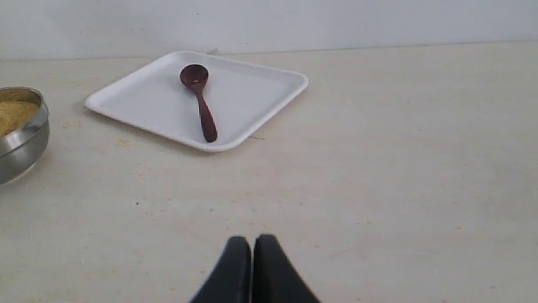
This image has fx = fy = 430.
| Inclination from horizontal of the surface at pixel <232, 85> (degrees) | 0 |
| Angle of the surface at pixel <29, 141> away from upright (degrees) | 13 |
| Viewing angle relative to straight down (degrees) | 55 |
